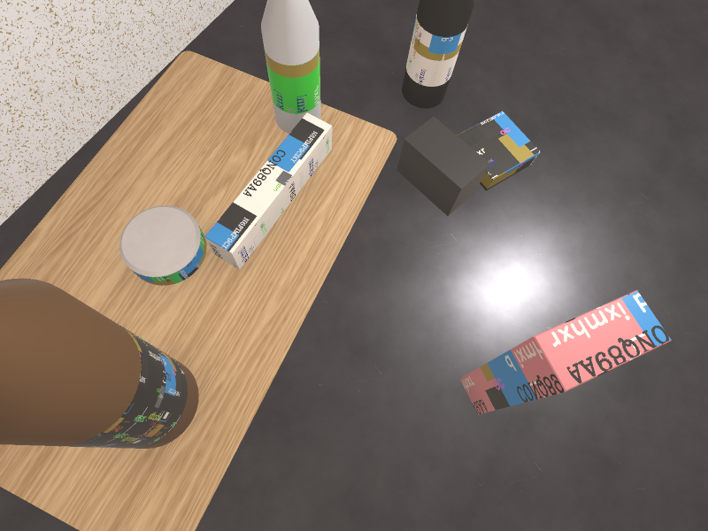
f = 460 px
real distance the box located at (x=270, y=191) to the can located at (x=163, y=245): 13 centimeters
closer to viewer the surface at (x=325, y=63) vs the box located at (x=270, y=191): the box located at (x=270, y=191)
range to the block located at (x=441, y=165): 51 centimeters
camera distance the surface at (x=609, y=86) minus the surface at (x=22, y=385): 43 centimeters
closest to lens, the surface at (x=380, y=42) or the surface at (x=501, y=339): the surface at (x=501, y=339)
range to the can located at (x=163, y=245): 49 centimeters
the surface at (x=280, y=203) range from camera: 52 centimeters
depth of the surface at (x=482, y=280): 53 centimeters
